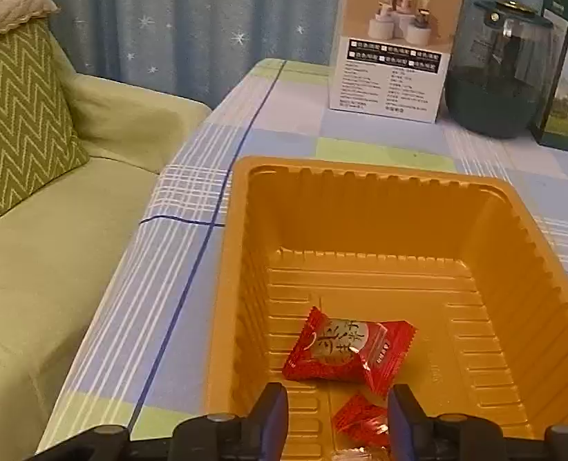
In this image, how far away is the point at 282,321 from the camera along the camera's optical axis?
33.5cm

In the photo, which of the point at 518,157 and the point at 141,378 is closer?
the point at 141,378

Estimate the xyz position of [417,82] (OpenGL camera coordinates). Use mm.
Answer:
(156, 180, -590)

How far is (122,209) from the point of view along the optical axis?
3.287ft

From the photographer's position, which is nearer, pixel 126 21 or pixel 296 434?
pixel 296 434

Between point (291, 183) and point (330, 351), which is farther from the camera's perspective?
point (291, 183)

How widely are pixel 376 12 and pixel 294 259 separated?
12.97 inches

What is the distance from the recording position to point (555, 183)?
1.720 ft

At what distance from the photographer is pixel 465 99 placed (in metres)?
0.594

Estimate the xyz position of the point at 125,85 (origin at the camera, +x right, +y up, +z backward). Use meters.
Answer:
(-0.366, 0.333, -1.115)

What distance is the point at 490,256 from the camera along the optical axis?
36.7cm

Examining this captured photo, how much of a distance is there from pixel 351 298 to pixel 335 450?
12.4 centimetres

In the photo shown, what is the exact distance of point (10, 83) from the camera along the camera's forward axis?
94.0cm

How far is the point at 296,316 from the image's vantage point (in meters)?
0.340

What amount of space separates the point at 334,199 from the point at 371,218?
0.106 ft

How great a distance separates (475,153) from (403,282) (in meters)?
0.263

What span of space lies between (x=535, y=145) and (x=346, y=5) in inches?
11.60

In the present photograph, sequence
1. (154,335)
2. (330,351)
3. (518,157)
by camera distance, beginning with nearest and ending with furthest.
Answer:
(330,351) < (154,335) < (518,157)

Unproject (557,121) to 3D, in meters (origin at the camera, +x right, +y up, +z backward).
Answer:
(0.343, 0.145, -0.583)

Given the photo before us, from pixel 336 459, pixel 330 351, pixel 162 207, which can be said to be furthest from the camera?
pixel 162 207

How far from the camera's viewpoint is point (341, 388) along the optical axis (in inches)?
11.55

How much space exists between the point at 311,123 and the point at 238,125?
83mm

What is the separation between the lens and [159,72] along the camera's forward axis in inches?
47.43
